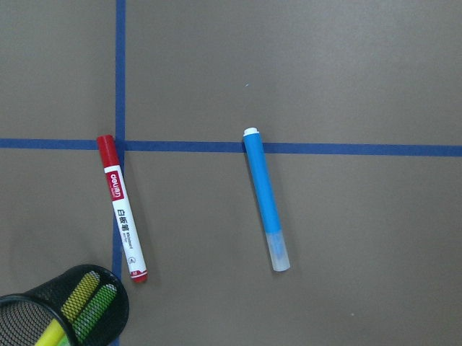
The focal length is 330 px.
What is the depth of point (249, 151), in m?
0.298
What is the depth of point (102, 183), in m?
0.324
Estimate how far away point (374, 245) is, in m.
0.299
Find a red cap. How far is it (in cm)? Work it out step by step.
Location: (106, 144)
Edge pixels: (104, 136), (111, 165)
Size in the image = √((111 - 104)² + (165 - 136)²) = 30 px
Real size ≈ 2.9 cm
Depth = focal length × real size / size in the image = 330 × 2.9 / 30 = 31.9 cm
